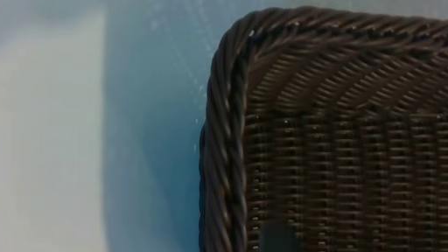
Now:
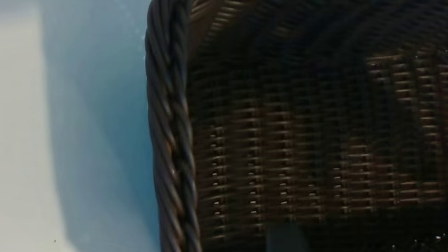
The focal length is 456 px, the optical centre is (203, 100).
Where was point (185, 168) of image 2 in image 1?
[236, 212]
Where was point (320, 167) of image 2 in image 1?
[360, 220]
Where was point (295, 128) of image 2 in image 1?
[337, 178]
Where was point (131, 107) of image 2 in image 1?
[180, 146]
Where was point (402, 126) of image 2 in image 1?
[443, 184]
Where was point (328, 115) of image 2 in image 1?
[370, 168]
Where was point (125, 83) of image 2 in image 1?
[176, 123]
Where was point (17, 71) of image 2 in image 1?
[80, 106]
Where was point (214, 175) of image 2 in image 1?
[256, 219]
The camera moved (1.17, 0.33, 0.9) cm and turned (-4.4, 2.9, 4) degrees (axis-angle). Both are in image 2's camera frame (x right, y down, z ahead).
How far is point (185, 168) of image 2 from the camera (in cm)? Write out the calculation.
Same point in image 1: (236, 212)
Lens distortion: small
With the camera's turn undone = (236, 212) rotated by (4.4, -2.9, -4) degrees = (219, 174)
Disparity in x = 219 - 185 = 34 px
Pixels from centre = 219 - 203 = 16 px
Depth = (focal length × move right - pixels from centre × move ahead) / disparity = (456 × 1.17 - 16 × 0.9) / 34 = (533.52 - 14.4) / 34 = 519.12 / 34 = 15.3 cm
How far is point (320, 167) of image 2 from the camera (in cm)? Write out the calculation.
Same point in image 1: (360, 220)
Lens distortion: small
With the camera's turn undone = (360, 220) rotated by (4.4, -2.9, -4) degrees = (339, 172)
Disparity in x = 339 - 320 = 19 px
Pixels from centre = 339 - 203 = 136 px
Depth = (focal length × move right - pixels from centre × move ahead) / disparity = (456 × 1.17 - 136 × 0.9) / 19 = (533.52 - 122.4) / 19 = 411.12 / 19 = 21.6 cm
